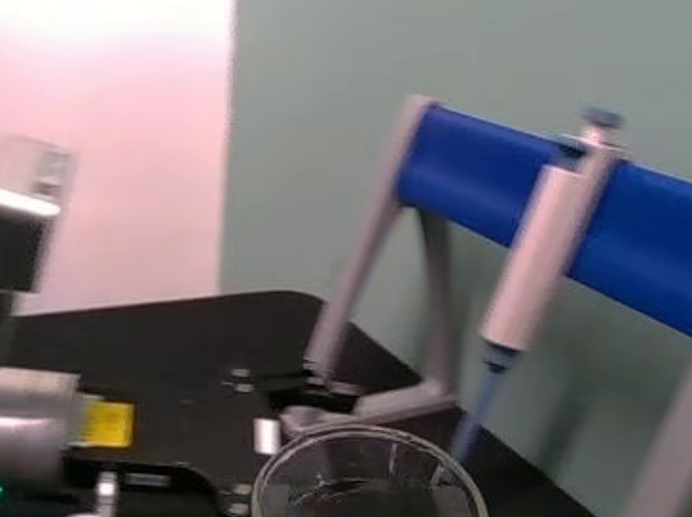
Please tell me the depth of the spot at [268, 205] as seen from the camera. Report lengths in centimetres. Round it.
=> Around 99 centimetres.
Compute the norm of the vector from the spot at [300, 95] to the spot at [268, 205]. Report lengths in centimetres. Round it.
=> Around 16 centimetres.
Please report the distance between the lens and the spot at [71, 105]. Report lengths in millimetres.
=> Around 974 millimetres.
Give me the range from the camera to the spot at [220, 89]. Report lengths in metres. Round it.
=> Around 1.06 metres.
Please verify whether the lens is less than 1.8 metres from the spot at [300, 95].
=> Yes.
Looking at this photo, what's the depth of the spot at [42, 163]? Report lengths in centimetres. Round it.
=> Around 25 centimetres.
